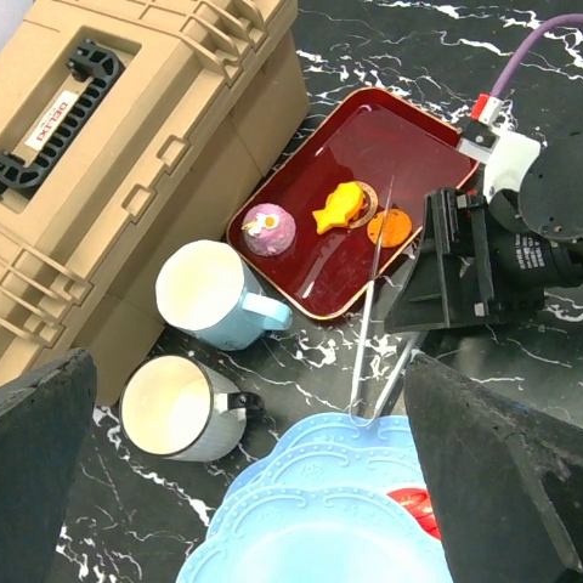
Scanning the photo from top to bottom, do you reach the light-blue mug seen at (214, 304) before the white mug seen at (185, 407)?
Yes.
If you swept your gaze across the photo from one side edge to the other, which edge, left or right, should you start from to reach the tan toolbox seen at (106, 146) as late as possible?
Right.
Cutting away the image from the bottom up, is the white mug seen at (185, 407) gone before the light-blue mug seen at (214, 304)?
Yes.
